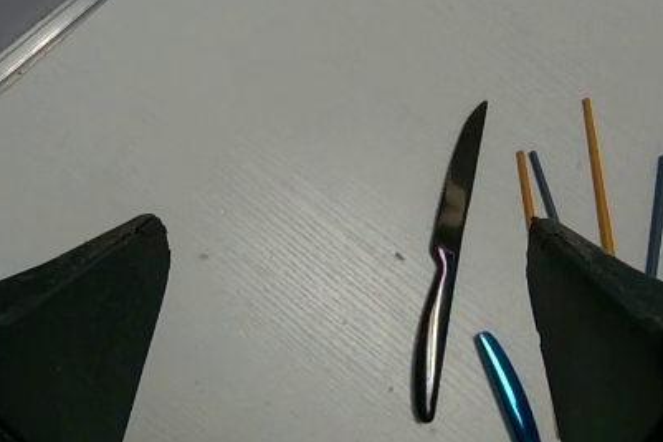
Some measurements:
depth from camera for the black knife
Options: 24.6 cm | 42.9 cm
42.9 cm
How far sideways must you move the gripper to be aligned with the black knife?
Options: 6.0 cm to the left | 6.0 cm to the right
6.0 cm to the right
